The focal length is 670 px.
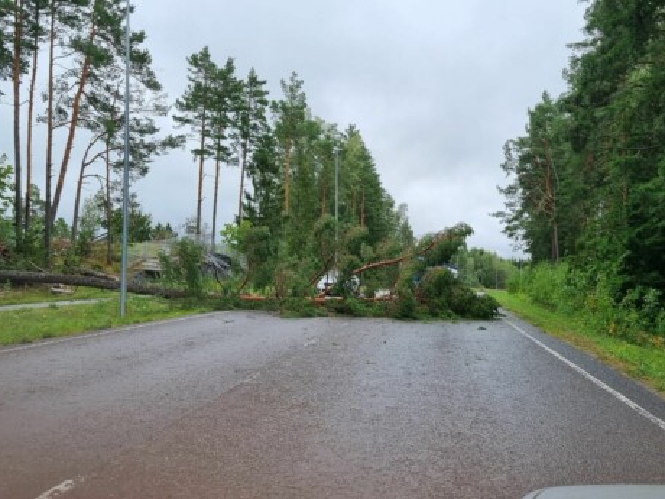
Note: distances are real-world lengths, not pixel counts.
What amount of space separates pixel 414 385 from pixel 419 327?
10.1 meters

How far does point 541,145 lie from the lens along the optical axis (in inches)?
2528

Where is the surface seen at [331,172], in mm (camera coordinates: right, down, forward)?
(-53, -8674, 75794)

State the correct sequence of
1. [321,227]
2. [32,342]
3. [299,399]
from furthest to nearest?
1. [321,227]
2. [32,342]
3. [299,399]

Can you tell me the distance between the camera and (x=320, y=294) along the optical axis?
25480 millimetres

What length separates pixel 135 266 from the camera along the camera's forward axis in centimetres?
3689

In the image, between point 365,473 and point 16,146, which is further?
point 16,146

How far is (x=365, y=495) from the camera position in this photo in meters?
4.85

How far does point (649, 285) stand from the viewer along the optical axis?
93.5 ft

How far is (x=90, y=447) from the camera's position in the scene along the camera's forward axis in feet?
19.8

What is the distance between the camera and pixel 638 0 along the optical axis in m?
18.6

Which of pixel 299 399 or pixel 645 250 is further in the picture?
pixel 645 250

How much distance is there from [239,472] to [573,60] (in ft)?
117

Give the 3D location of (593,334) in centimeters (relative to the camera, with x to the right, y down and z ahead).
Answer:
(806, 264, 2025)

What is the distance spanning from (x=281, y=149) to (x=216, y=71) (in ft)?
37.8

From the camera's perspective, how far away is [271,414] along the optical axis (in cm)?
757

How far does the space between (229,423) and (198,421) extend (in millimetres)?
327

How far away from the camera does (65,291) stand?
103 ft

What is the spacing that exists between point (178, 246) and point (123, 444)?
18971mm

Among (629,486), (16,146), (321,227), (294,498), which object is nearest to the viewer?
(629,486)

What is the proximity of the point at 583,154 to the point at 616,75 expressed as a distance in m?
7.21

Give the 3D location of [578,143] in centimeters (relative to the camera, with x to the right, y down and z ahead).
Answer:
(1346, -576, 3585)

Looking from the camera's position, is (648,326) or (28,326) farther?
(648,326)
